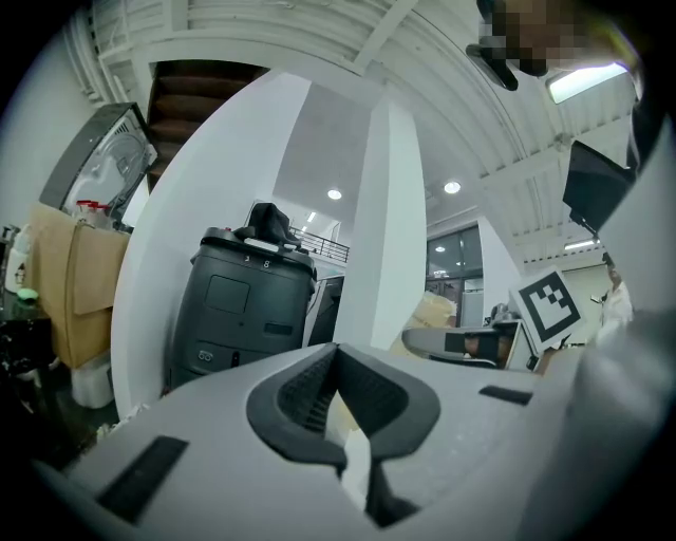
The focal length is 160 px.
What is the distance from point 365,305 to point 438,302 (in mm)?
298

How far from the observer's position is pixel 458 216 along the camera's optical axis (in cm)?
507.6

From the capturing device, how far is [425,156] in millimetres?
3462

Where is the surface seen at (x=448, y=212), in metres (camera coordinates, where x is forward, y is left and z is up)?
(5.121, -4.154, 2.078)

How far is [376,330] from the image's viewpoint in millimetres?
406

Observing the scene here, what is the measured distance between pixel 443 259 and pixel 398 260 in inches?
266.85

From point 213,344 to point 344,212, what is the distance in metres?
6.256

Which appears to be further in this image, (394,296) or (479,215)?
(479,215)

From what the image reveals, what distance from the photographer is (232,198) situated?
99.7cm

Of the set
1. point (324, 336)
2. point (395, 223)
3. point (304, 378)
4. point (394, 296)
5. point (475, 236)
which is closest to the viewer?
point (304, 378)

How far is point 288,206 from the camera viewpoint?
5.946 metres

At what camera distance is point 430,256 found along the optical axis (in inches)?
252.54

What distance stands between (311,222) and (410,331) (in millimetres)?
6771

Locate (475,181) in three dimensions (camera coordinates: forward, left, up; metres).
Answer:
(3.580, -4.193, 2.647)

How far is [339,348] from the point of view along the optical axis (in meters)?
0.100

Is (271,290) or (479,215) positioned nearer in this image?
(271,290)

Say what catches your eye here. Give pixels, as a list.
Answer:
- strip light [585,80]

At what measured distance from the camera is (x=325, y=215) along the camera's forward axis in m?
6.404
